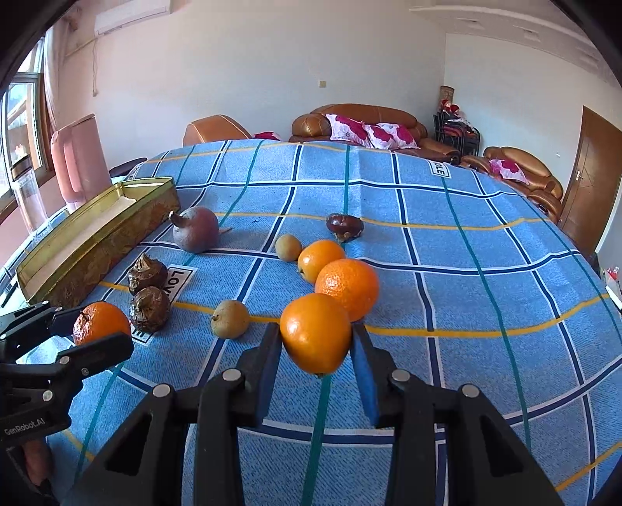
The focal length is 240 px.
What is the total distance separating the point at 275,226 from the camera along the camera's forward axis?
27.1 cm

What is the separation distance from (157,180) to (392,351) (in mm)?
400

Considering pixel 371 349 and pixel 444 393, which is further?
pixel 371 349

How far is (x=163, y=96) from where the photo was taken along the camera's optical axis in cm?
148.8

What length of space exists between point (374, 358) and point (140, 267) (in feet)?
0.683

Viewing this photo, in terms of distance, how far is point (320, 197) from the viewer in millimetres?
321

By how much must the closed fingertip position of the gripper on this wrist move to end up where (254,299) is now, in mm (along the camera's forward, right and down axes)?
(58, -49, -11)

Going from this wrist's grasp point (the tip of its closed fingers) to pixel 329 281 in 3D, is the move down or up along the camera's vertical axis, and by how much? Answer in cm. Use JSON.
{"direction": "up", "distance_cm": 2.7}

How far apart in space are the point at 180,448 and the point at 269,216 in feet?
0.877

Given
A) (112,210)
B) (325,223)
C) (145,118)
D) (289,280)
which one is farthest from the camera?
(145,118)

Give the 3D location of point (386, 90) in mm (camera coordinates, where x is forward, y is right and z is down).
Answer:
(2498, 995, -2432)

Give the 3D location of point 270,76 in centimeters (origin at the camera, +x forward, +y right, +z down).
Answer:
(187.1, -45.3, -200.5)

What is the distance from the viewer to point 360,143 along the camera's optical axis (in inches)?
81.26

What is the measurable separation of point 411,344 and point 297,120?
2687mm

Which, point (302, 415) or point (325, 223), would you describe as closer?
point (302, 415)

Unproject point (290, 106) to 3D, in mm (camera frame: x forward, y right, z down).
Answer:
(2193, -251, -1776)

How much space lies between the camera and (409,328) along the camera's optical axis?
16.4cm

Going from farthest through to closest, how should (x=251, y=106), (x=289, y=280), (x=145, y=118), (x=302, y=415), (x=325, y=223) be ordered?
1. (x=251, y=106)
2. (x=145, y=118)
3. (x=325, y=223)
4. (x=289, y=280)
5. (x=302, y=415)

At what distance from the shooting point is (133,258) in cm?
22.7

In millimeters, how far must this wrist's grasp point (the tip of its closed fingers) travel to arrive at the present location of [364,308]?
44

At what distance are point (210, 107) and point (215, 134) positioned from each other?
1203 millimetres

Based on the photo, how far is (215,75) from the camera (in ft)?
5.300

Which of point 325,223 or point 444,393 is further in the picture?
point 325,223

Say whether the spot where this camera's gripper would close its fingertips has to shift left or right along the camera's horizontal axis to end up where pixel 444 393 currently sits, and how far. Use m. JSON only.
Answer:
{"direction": "right", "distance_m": 0.045}

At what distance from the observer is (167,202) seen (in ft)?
0.957

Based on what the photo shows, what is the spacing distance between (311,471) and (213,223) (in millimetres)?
224

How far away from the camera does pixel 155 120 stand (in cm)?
159.3
